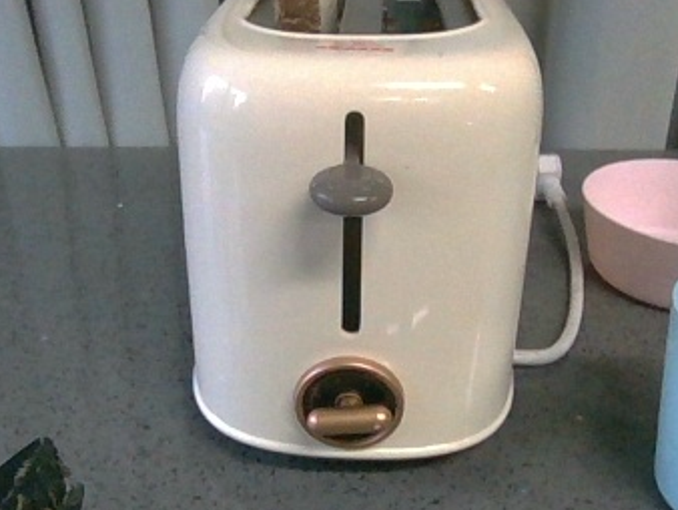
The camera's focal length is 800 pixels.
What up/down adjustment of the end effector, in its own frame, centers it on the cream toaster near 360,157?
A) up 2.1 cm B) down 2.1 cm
B)
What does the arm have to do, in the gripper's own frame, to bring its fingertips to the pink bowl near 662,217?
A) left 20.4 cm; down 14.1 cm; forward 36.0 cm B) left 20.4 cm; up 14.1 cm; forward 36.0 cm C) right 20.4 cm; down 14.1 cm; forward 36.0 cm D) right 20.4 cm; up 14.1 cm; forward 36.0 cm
C)
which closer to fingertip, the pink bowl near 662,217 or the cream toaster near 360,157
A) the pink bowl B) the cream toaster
B)
